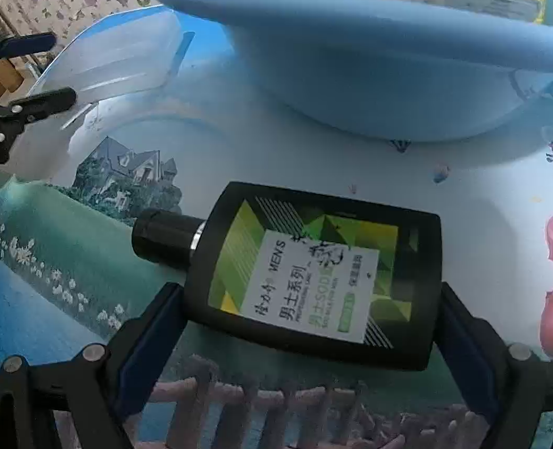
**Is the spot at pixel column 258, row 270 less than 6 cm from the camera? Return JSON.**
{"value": false}

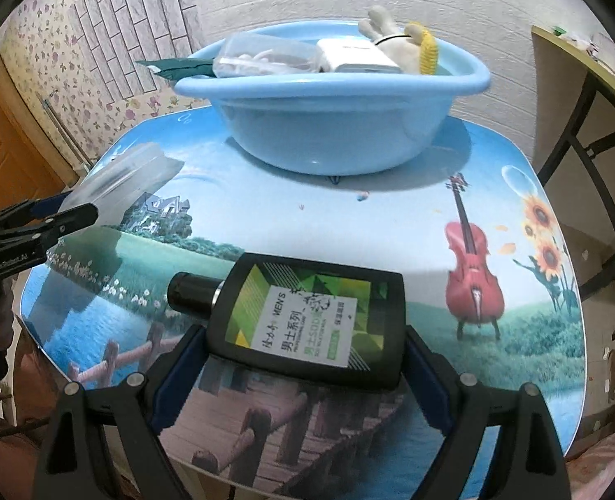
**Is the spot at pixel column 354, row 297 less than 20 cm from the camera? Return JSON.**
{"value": true}

